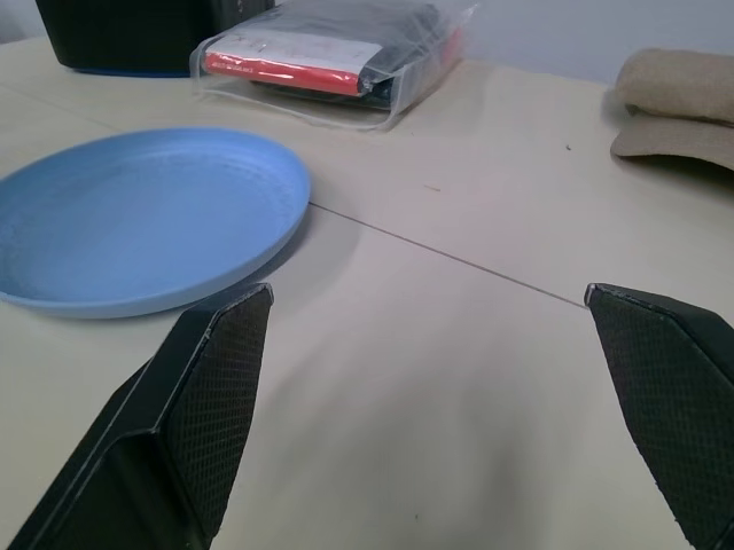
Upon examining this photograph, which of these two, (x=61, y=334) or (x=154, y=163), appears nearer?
(x=61, y=334)

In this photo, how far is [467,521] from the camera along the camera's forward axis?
15.2 centimetres

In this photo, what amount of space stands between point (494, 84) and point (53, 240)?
1.522 ft

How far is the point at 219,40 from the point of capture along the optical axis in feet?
1.438

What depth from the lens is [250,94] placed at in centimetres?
46.4

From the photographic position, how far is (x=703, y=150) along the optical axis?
0.332 meters

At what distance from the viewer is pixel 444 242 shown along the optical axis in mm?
280

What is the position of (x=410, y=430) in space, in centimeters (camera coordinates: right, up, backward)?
(1.9, -6.2, -17.8)

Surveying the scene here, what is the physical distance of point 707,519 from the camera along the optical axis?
0.217 ft

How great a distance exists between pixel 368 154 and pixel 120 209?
0.629 ft

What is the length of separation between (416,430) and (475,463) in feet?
0.081

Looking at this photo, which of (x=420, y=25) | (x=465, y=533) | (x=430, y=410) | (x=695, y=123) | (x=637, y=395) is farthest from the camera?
(x=420, y=25)

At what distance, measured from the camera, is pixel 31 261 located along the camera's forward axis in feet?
0.820

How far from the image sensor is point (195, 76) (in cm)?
46.0

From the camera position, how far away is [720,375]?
2.48 inches

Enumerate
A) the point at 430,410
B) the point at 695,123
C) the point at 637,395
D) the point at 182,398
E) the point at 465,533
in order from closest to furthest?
1. the point at 182,398
2. the point at 637,395
3. the point at 465,533
4. the point at 430,410
5. the point at 695,123

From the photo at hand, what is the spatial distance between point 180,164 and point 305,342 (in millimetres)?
199

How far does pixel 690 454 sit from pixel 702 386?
0.038 ft

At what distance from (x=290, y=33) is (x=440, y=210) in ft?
0.866

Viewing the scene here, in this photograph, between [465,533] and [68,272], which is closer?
[465,533]

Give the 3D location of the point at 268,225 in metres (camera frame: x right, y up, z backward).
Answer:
(-0.056, 0.030, -0.274)

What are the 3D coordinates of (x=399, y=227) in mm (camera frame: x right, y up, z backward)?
(25, 30, -292)

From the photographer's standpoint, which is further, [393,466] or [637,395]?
[393,466]
